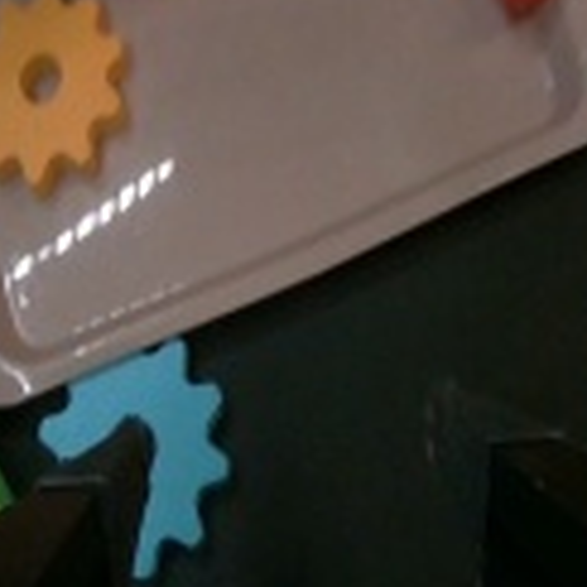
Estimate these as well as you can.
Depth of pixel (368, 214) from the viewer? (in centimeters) 23.9 cm
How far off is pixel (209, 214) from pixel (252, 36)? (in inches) 2.0 in
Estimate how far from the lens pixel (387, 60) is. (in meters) 0.256 m
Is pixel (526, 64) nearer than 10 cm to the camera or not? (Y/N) N
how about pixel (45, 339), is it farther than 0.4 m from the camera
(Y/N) N
